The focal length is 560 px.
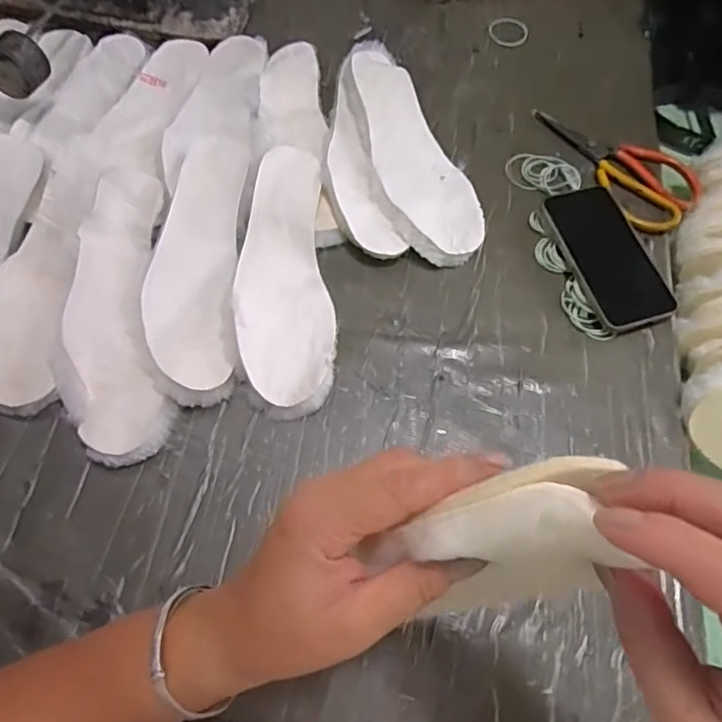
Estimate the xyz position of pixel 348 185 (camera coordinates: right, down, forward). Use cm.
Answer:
(-1.3, -17.4, 55.4)

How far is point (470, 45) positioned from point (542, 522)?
2.192ft

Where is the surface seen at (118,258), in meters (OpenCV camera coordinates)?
(-0.220, -0.093, 0.509)

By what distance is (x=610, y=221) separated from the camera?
21.94 inches

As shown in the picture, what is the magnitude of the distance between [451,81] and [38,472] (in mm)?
595

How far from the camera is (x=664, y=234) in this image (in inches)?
22.42

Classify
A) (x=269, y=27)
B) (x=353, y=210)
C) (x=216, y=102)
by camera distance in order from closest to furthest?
(x=353, y=210), (x=216, y=102), (x=269, y=27)

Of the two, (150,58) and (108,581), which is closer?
(108,581)

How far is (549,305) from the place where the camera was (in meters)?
0.536

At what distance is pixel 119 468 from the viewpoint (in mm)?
449

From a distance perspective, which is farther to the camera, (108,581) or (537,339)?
(537,339)

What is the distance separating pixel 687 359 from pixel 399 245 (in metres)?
0.289

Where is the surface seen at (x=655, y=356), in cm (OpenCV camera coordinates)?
(26.9, -0.4, 51.3)

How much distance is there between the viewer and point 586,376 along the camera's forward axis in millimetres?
507

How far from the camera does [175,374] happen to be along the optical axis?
1.550 feet

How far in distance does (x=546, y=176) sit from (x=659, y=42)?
310 millimetres

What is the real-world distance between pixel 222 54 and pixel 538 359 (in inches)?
19.54

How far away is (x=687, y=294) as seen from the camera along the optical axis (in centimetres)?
54.3

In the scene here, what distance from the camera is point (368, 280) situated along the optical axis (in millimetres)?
545

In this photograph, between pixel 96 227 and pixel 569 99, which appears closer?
pixel 96 227

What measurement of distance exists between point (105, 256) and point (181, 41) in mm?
320

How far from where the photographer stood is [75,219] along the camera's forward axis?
1.700ft

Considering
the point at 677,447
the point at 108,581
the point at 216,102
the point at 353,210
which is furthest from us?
the point at 216,102
